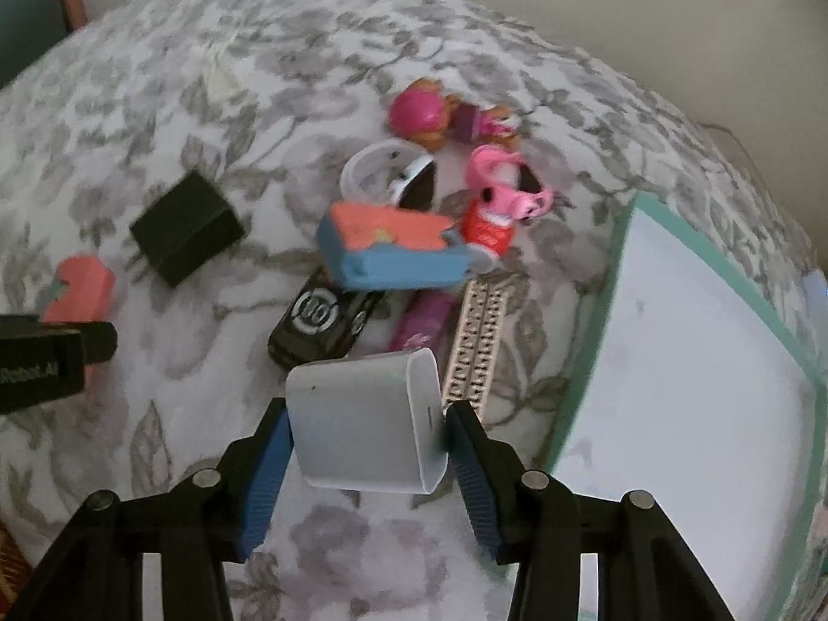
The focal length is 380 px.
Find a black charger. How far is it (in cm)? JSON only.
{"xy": [191, 223], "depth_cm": 16.9}
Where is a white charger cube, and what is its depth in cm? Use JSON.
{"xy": [367, 418], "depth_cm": 9.9}
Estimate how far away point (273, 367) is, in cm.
16.9
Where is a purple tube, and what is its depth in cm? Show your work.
Pixel: (422, 325)
Edges: (404, 315), (442, 330)
Apparent size = sqrt((442 - 404)^2 + (330 - 315)^2) = 41 px
True size: about 1.9 cm
Depth = focal length * true size / apparent size = 380 * 1.9 / 41 = 17.6 cm
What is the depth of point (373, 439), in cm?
9.9
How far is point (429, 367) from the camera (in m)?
0.11
